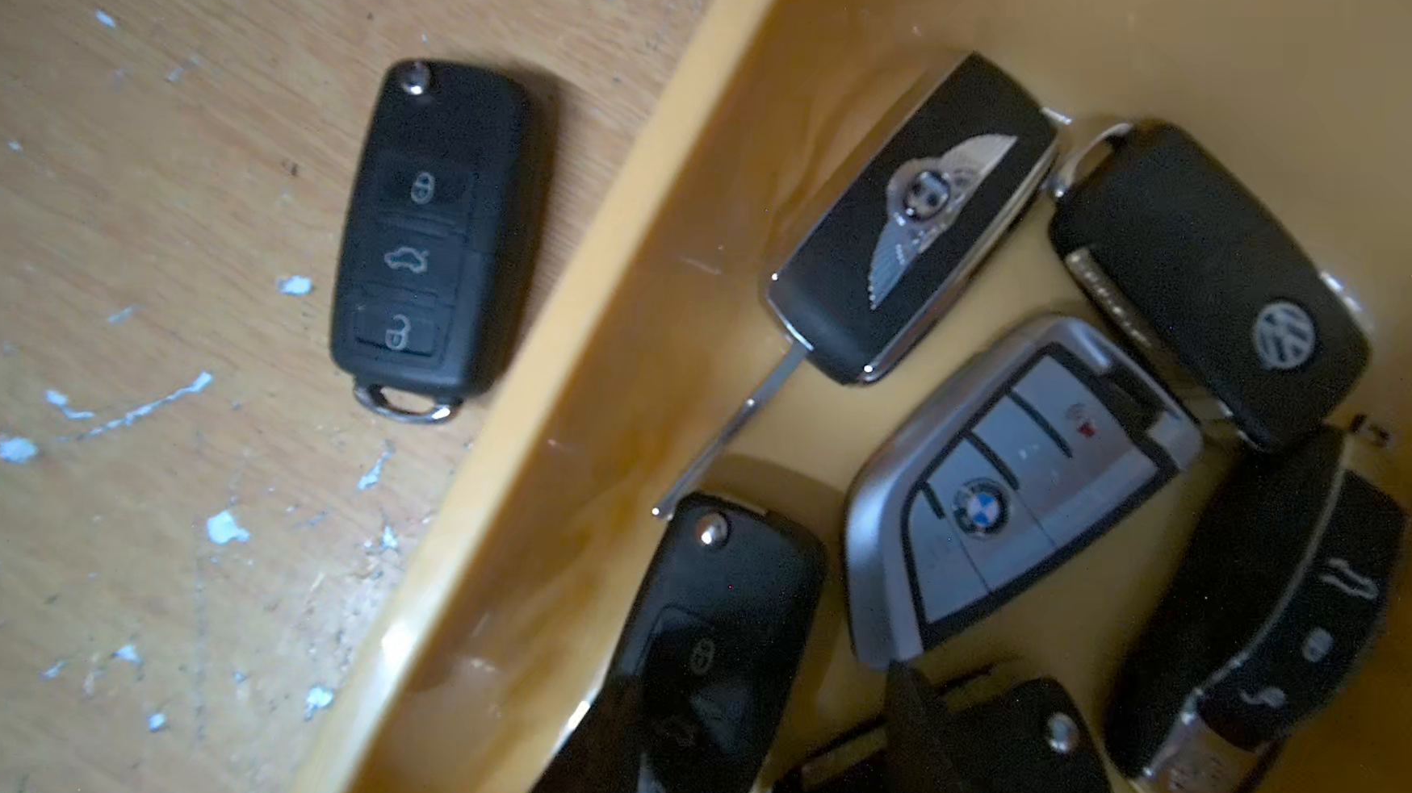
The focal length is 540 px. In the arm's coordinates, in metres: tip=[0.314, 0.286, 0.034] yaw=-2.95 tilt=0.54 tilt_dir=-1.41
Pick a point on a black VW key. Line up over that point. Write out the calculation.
Black VW key: at (1207, 283)
Spot straight below the gripper: (752, 687)
Gap right in the image ~ 0.087 m
Gap up in the image ~ 0.071 m
Image right, in the arm's axes = (cos(yaw), sin(yaw)) = (cos(-2.95), sin(-2.95)) = (-0.982, -0.190)
Image up, in the arm's axes = (-sin(yaw), cos(yaw)) = (0.190, -0.982)
Move = gap right * image right + gap up * image up = 0.087 * (-0.982, -0.190) + 0.071 * (0.190, -0.982) = (-0.072, -0.086) m
New position = tip + move = (0.314, 0.286) + (-0.072, -0.086) = (0.242, 0.200) m
Distance to move = sqrt((-0.072)**2 + (-0.086)**2) = 0.112 m
Already lined up (within 0.02 m)? 0.112 >= 0.02, so no
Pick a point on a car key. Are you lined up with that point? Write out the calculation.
Car key: at (727, 651)
Spot straight below the gripper: (752, 687)
Gap right in the image ~ -0.005 m
Gap up in the image ~ 0.006 m
Image right, in the arm's axes = (cos(yaw), sin(yaw)) = (cos(-2.95), sin(-2.95)) = (-0.982, -0.190)
Image up, in the arm's axes = (-sin(yaw), cos(yaw)) = (0.190, -0.982)
Move = gap right * image right + gap up * image up = -0.005 * (-0.982, -0.190) + 0.006 * (0.190, -0.982) = (0.006, -0.005) m
New position = tip + move = (0.314, 0.286) + (0.006, -0.005) = (0.320, 0.281) m
Distance to move = sqrt(0.006**2 + (-0.005)**2) = 0.008 m
Lined up (within 0.02 m)? 0.008 < 0.02, so yes
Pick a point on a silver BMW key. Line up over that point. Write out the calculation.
Silver BMW key: at (1016, 493)
Spot straight below the gripper: (752, 687)
Gap right in the image ~ 0.049 m
Gap up in the image ~ 0.033 m
Image right, in the arm's axes = (cos(yaw), sin(yaw)) = (cos(-2.95), sin(-2.95)) = (-0.982, -0.190)
Image up, in the arm's axes = (-sin(yaw), cos(yaw)) = (0.190, -0.982)
Move = gap right * image right + gap up * image up = 0.049 * (-0.982, -0.190) + 0.033 * (0.190, -0.982) = (-0.042, -0.042) m
New position = tip + move = (0.314, 0.286) + (-0.042, -0.042) = (0.272, 0.244) m
Distance to move = sqrt((-0.042)**2 + (-0.042)**2) = 0.059 m
Already lined up (within 0.02 m)? 0.059 >= 0.02, so no
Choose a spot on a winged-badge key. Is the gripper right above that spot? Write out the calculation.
Winged-badge key: at (913, 224)
Spot straight below the gripper: (752, 687)
Gap right in the image ~ 0.030 m
Gap up in the image ~ 0.081 m
Image right, in the arm's axes = (cos(yaw), sin(yaw)) = (cos(-2.95), sin(-2.95)) = (-0.982, -0.190)
Image up, in the arm's axes = (-sin(yaw), cos(yaw)) = (0.190, -0.982)
Move = gap right * image right + gap up * image up = 0.030 * (-0.982, -0.190) + 0.081 * (0.190, -0.982) = (-0.014, -0.085) m
New position = tip + move = (0.314, 0.286) + (-0.014, -0.085) = (0.300, 0.201) m
Distance to move = sqrt((-0.014)**2 + (-0.085)**2) = 0.086 m
Lined up (within 0.02 m)? 0.086 >= 0.02, so no
